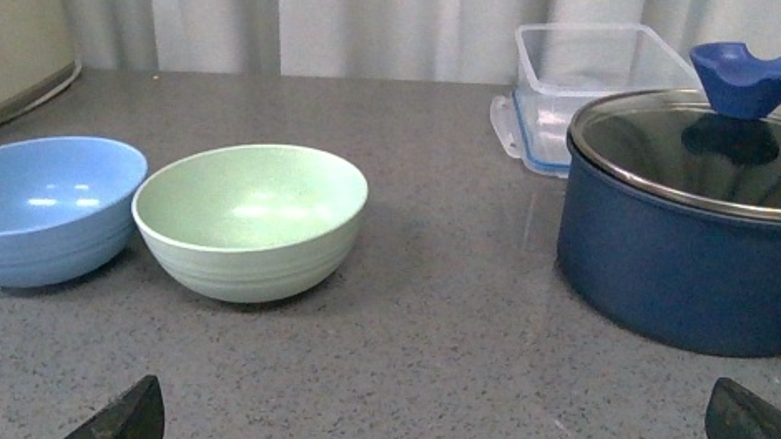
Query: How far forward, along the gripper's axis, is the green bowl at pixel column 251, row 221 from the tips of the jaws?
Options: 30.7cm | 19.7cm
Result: 30.7cm
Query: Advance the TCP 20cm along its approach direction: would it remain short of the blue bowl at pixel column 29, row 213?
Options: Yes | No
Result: Yes
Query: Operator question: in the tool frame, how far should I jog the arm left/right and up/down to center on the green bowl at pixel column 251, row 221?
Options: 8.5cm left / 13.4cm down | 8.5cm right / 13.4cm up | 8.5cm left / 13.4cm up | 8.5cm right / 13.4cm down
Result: 8.5cm left / 13.4cm down
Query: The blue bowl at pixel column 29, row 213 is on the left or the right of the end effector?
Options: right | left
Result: left
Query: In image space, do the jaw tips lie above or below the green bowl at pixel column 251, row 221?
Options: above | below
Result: below
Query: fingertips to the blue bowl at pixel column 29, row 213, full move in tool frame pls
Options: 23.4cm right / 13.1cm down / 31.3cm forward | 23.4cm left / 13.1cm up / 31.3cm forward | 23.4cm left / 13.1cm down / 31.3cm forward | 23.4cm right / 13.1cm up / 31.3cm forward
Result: 23.4cm left / 13.1cm down / 31.3cm forward
